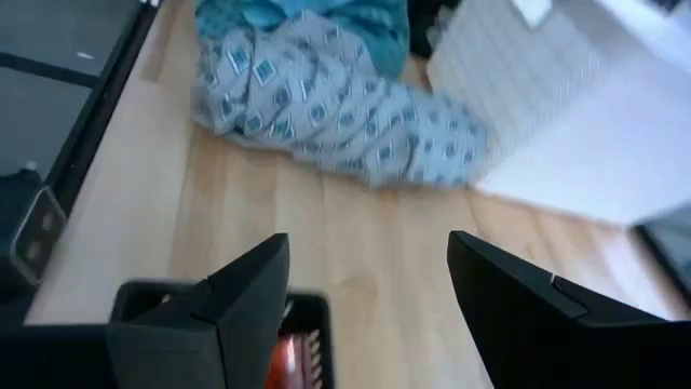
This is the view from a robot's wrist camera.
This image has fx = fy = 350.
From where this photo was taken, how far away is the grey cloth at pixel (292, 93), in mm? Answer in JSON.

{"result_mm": 281}

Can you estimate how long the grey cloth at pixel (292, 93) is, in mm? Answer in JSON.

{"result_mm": 287}

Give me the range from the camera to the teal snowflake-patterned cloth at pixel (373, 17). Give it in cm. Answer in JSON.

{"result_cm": 42.0}

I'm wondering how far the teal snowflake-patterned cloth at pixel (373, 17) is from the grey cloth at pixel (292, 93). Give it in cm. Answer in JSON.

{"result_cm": 20.5}

